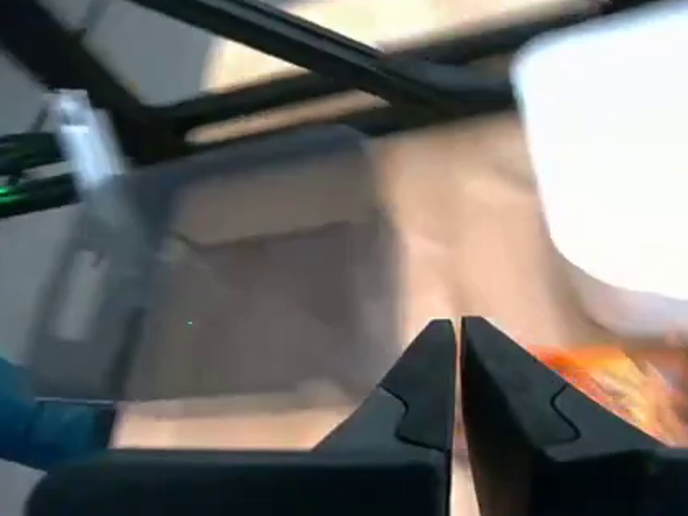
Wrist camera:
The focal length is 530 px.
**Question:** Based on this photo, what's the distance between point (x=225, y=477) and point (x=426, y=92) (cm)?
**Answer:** 32.9cm.

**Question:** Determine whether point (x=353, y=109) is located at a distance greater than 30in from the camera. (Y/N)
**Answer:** N.

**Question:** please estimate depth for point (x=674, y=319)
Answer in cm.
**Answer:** 22.3cm.

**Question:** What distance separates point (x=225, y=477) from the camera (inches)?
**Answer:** 1.4in.

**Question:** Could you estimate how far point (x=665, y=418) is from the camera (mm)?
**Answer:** 232mm.

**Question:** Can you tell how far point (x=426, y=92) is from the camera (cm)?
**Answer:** 33.6cm.

